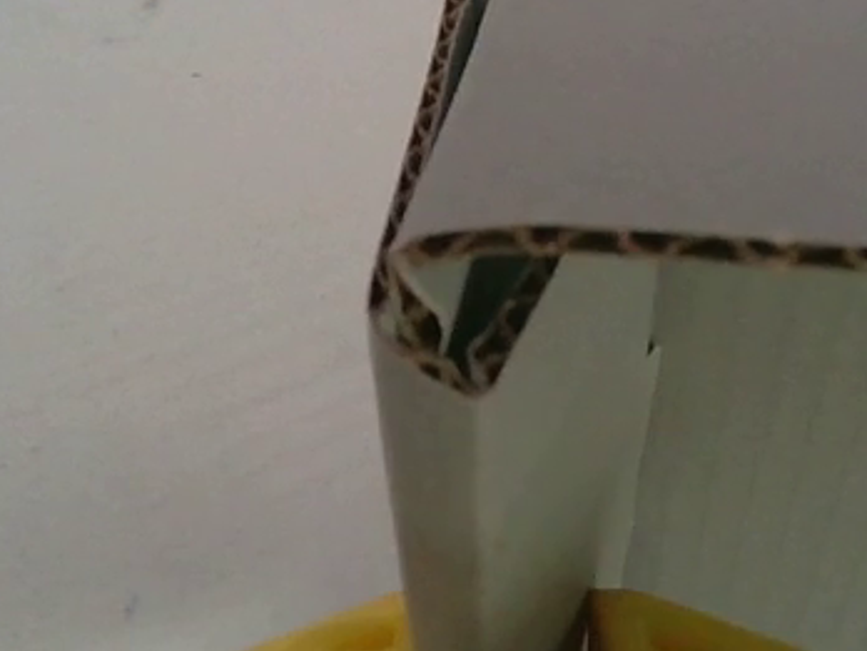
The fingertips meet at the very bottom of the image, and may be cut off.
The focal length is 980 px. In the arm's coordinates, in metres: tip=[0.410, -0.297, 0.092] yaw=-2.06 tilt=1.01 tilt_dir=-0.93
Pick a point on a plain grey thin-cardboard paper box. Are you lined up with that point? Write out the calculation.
Plain grey thin-cardboard paper box: pixel (863, 323)
Where the gripper would land, going straight down: (539, 634)
Error right in the picture ≈ 0.035 m
Error up in the picture ≈ 0.034 m
Picture right, in the arm's axes = (cos(yaw), sin(yaw)) = (cos(-2.06), sin(-2.06)) = (-0.470, -0.883)
Picture up, in the arm's axes = (-sin(yaw), cos(yaw)) = (0.883, -0.470)
Move = error right × picture right + error up × picture up = 0.035 × (-0.470, -0.883) + 0.034 × (0.883, -0.470) = (0.014, -0.047) m
Target = tip + move = (0.410, -0.297) + (0.014, -0.047) = (0.424, -0.344) m
Length of the move = √(0.014² + (-0.047)²) = 0.049 m
Lined up (within 0.02 m)? 0.049 ≥ 0.02, so no
